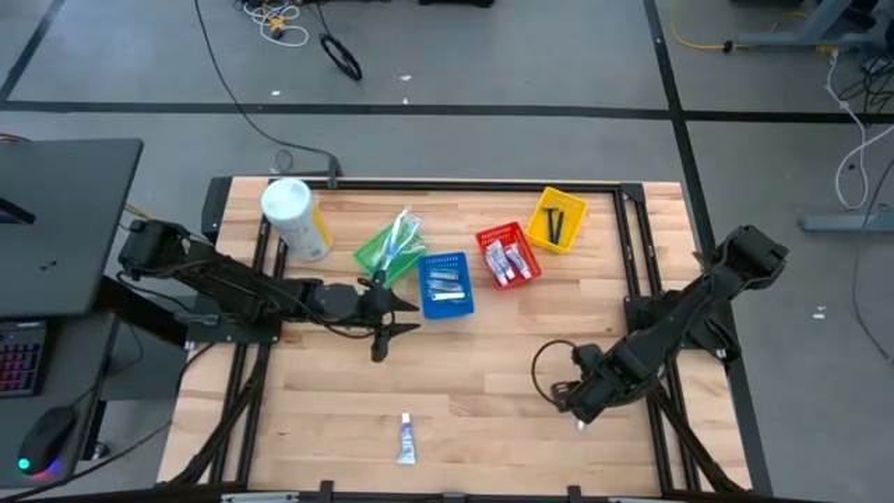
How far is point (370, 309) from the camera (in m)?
0.822
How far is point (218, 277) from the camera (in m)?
0.718
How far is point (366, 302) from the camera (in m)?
0.840
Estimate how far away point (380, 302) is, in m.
0.813
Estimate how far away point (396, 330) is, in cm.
86.5
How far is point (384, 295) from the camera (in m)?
0.827
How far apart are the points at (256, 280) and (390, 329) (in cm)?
26.0
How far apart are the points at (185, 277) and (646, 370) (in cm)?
78.2
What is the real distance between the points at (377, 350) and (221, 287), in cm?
32.2
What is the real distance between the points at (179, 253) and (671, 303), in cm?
90.7
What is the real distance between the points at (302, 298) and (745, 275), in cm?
75.1
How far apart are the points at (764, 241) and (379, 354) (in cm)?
66.0
